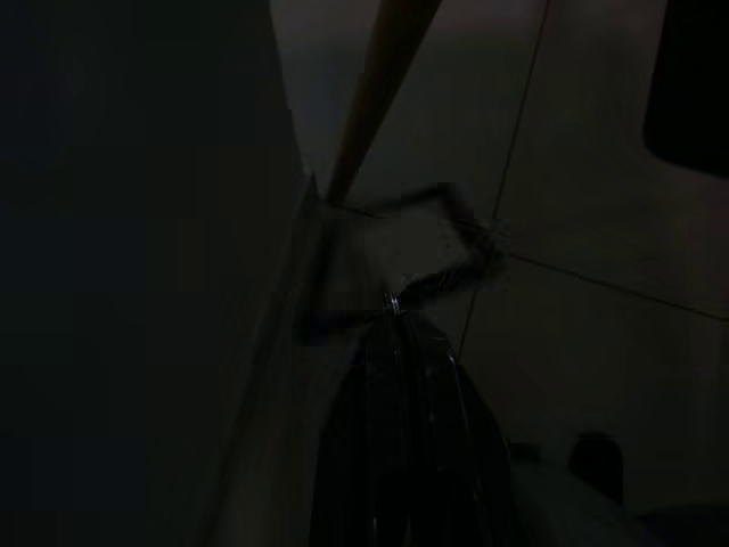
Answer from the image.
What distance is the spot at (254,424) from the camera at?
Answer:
62.4 centimetres.
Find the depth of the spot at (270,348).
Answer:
64.4 centimetres.
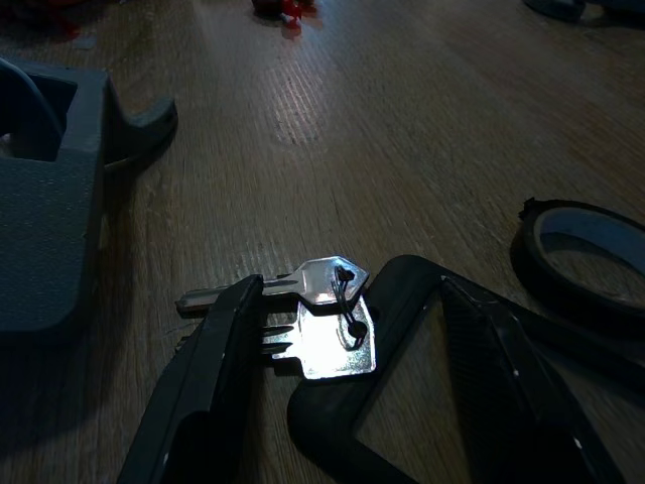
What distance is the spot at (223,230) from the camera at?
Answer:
13.1 centimetres.
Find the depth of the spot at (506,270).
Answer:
12.4 centimetres.
